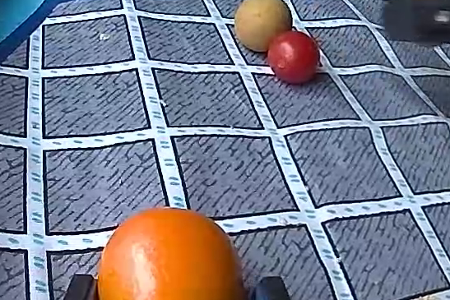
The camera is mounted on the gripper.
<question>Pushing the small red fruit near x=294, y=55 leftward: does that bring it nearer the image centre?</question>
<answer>Yes.</answer>
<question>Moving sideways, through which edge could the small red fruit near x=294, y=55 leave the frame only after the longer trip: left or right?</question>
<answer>Left.</answer>
